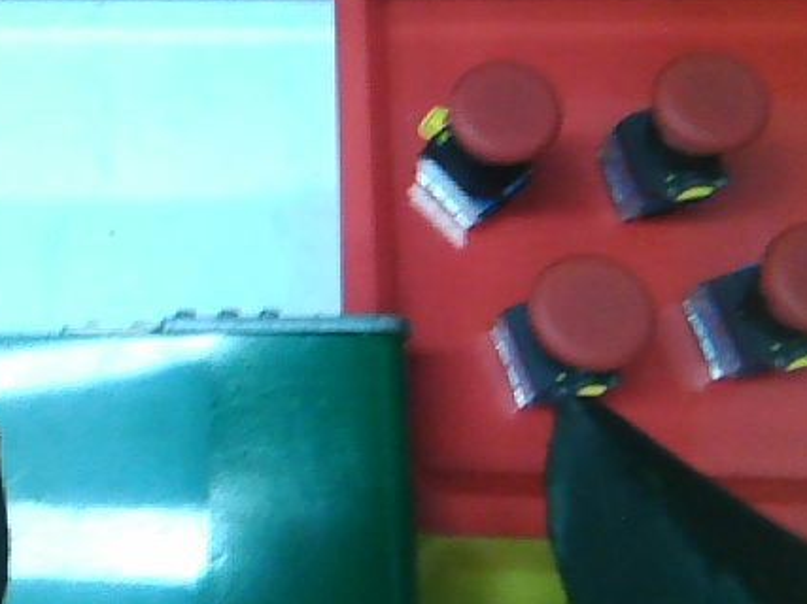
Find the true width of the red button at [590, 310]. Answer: 3.6 cm.
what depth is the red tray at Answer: 41.1 cm.
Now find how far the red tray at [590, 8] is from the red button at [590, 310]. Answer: 17.7 cm.
